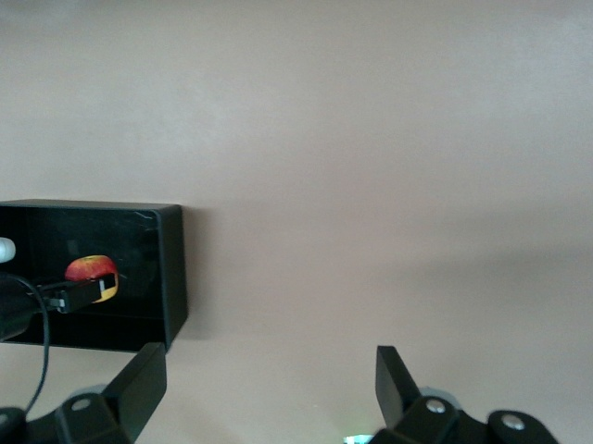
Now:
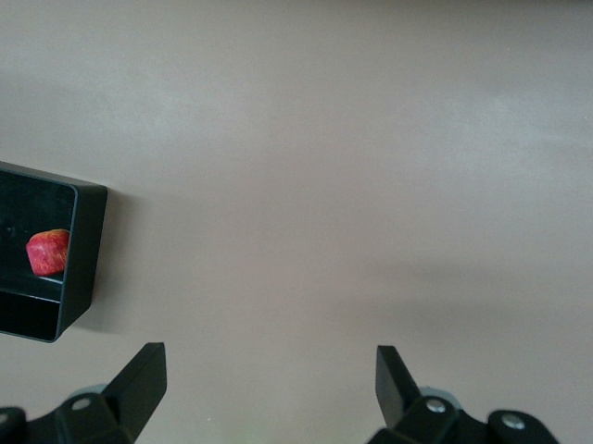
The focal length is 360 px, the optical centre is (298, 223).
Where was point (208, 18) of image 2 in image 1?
[241, 19]
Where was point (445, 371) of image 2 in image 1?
[552, 327]
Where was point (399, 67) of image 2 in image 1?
[445, 18]
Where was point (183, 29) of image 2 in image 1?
[219, 37]
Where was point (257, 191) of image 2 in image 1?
[321, 180]
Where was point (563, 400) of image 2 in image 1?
out of view
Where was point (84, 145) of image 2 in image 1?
[153, 170]
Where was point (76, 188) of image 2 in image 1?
[156, 211]
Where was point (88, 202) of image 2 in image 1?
[167, 222]
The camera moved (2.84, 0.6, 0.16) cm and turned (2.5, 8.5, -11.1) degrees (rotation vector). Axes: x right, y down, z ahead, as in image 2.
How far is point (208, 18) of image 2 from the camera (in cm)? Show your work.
Match in image 1: (241, 19)
Lens distortion: small
With the camera's turn undone = (241, 19) rotated by (-2.5, -8.5, 11.1) degrees = (227, 22)
Shift in x = 227 - 208 = 19 px
Pixels from centre = 227 - 298 = -71 px
Depth = (focal length * move right - pixels from centre * move ahead) / shift = (360 * 2.84 - (-71) * 0.16) / 19 = (1022.4 - (-11.36)) / 19 = 1033.76 / 19 = 54.4 cm
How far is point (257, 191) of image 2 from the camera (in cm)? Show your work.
Match in image 1: (321, 180)
Lens distortion: small
With the camera's turn undone = (321, 180) rotated by (-2.5, -8.5, 11.1) degrees = (274, 196)
Shift in x = 274 - 257 = 17 px
Pixels from centre = 274 - 298 = -24 px
Depth = (focal length * move right - pixels from centre * move ahead) / shift = (360 * 2.84 - (-24) * 0.16) / 17 = (1022.4 - (-3.84)) / 17 = 1026.24 / 17 = 60.4 cm
